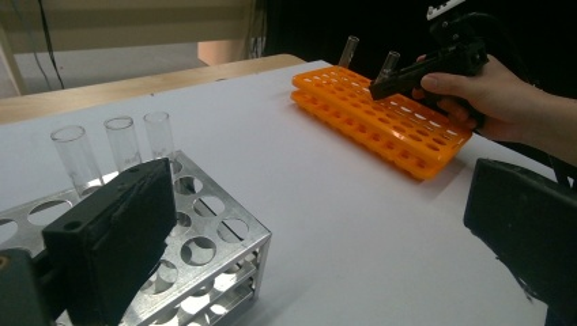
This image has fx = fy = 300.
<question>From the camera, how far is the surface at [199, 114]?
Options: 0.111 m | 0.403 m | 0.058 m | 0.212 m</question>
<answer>0.403 m</answer>
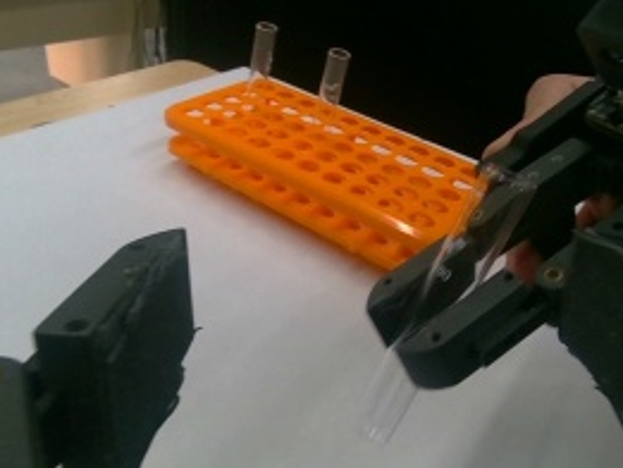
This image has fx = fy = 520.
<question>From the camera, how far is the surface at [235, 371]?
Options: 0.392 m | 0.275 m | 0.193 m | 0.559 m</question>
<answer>0.275 m</answer>
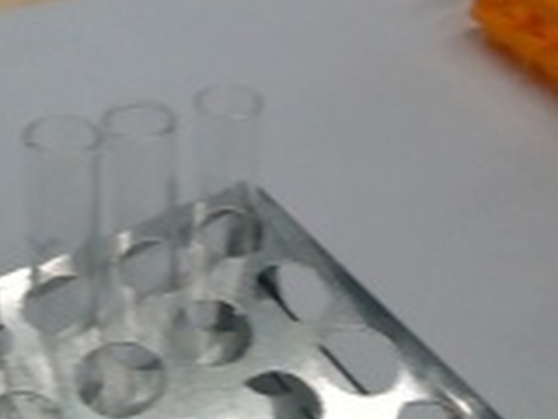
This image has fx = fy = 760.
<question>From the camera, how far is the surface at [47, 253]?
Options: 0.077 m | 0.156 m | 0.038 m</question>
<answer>0.156 m</answer>
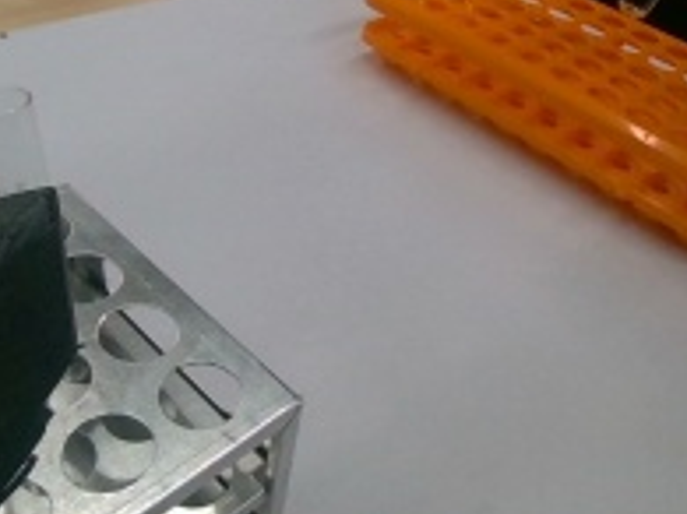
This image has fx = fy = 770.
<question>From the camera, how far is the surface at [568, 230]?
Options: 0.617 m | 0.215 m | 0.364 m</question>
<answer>0.364 m</answer>
